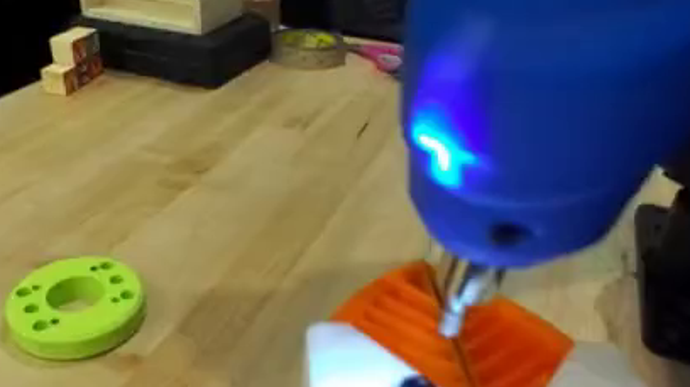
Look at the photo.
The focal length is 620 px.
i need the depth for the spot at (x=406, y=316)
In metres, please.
Roughly 0.148 metres
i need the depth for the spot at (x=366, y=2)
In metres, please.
Roughly 1.482 metres
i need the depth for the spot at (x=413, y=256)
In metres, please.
Roughly 0.498 metres
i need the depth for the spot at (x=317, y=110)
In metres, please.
Roughly 0.746 metres
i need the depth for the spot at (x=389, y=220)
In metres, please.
Roughly 0.543 metres
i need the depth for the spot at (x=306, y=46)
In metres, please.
Roughly 0.889 metres
